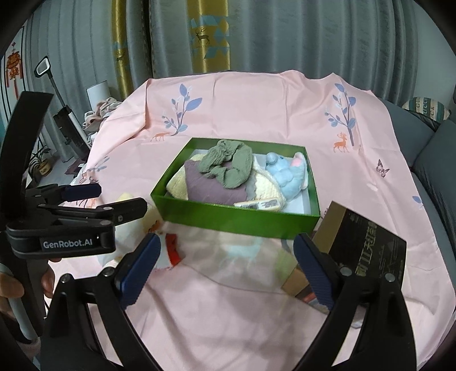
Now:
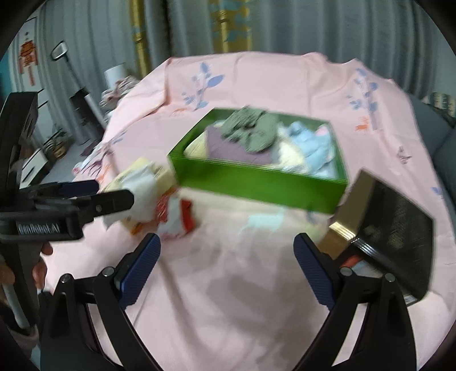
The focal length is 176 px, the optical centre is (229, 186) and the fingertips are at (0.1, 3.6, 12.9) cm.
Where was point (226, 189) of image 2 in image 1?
[206, 223]
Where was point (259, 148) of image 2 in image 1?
[235, 184]
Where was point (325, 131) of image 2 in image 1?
[300, 160]
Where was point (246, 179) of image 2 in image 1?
[223, 215]
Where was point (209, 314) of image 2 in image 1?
[200, 335]
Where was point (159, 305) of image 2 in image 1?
[157, 329]
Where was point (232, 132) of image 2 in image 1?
[209, 170]
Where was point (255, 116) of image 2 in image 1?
[232, 150]
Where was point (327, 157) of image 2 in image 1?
[301, 186]
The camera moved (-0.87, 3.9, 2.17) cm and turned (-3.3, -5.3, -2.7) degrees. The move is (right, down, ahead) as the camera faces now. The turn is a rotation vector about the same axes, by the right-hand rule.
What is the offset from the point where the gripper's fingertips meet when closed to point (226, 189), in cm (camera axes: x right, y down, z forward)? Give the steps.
Match in image 1: (206, 223)
Lens distortion: small
With the camera's turn undone = (206, 223) rotated by (3.3, 5.3, 2.7) degrees = (221, 212)
Shift in y = 212 - 189 = 23 px
Pixels from centre = 212 - 186 = 26 px
Depth = (focal length × move down - pixels from centre × move ahead) / shift = (176 × 3.9 - 26 × 2.17) / 23 = (686.4 - 56.42) / 23 = 629.98 / 23 = 27.4 cm
Right of the camera = (x - centre x) × depth / focal length = (226 - 229) × 27.4 / 176 = -0.5 cm
Down from the camera = (y - centre y) × depth / focal length = (189 - 186) × 27.4 / 176 = 0.5 cm
Offset = (right, down, depth) - fingertips = (-0.5, 0.5, 27.4) - (0.1, 3.6, 12.9) = (-0.6, -3.1, 14.5) cm
Would the fingertips close on that exact spot? no
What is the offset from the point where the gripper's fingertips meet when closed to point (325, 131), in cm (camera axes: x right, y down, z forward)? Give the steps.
Match in image 1: (300, 160)
Lens distortion: too large to triangulate
Estimated depth ≈ 25.5 cm
Right of the camera ≈ 16.3 cm
Down from the camera ≈ -9.4 cm
Offset = (right, down, depth) - fingertips = (16.3, -9.4, 25.5) - (0.1, 3.6, 12.9) = (16.2, -13.0, 12.6) cm
Would the fingertips close on that exact spot? no
